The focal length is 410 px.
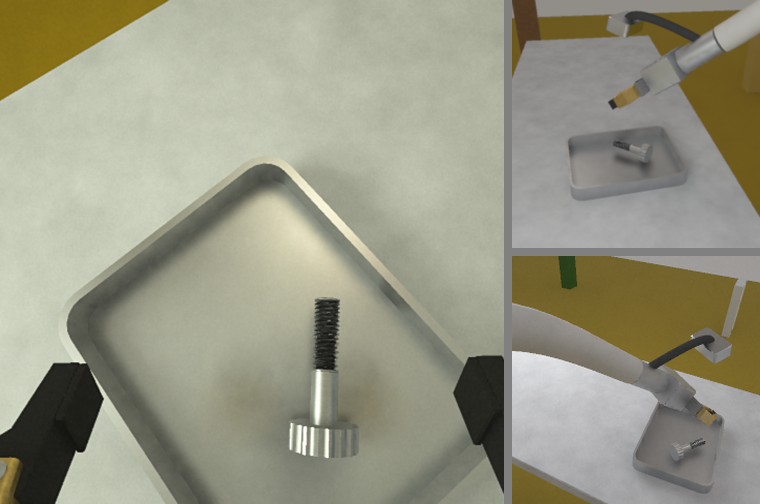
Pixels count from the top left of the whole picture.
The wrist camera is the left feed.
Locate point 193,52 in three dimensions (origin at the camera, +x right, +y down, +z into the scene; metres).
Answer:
(-0.046, -0.158, 0.326)

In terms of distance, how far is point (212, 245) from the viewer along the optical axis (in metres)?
0.28

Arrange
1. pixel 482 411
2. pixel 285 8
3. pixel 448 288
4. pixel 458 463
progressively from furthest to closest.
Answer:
pixel 285 8 > pixel 448 288 > pixel 458 463 > pixel 482 411

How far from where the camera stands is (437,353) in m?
0.24

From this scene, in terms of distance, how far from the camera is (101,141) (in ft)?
1.03

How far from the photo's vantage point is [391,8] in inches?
12.42

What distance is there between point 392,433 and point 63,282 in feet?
0.77

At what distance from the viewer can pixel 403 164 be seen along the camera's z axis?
28.0 centimetres

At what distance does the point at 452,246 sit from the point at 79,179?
268 mm

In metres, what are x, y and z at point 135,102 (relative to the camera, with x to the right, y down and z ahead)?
(-0.090, -0.116, 0.320)

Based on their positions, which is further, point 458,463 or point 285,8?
point 285,8

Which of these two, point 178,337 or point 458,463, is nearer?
point 458,463

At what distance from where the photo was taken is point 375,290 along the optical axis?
25.7 centimetres

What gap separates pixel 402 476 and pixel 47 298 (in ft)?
0.83

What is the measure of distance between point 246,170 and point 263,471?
0.18 meters

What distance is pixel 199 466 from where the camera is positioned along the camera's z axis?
244mm

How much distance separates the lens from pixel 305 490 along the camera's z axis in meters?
0.23
